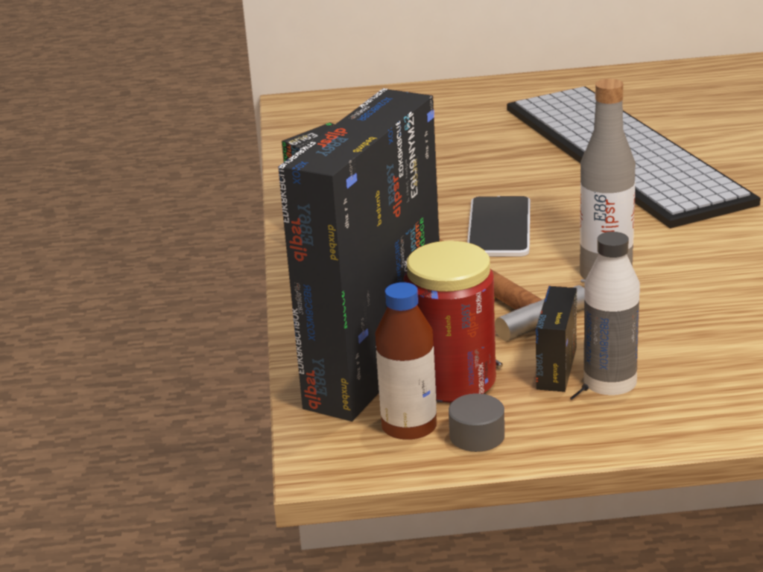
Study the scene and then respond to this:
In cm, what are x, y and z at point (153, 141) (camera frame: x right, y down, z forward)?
(-67.9, -43.2, 438.9)

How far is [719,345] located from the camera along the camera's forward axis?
1541 mm

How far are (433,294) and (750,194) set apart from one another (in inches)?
22.96

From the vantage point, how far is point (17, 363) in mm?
3307

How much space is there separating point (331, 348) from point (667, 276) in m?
0.457

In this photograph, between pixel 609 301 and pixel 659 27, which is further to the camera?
pixel 659 27

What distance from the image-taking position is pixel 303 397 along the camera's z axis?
147.1 cm

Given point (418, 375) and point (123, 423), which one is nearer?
point (418, 375)

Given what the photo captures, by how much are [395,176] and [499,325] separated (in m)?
0.229

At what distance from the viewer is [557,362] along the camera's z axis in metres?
1.464

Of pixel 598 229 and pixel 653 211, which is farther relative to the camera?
pixel 653 211

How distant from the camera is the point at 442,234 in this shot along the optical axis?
1800 mm

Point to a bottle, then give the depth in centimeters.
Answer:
(606, 176), 160.2 centimeters

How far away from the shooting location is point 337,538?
266.6 centimetres

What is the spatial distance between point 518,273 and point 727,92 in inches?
24.55

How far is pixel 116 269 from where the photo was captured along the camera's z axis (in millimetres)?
3675

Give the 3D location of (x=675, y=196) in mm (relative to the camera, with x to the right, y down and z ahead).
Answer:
(364, -111, 1820)

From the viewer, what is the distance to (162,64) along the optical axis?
4970mm
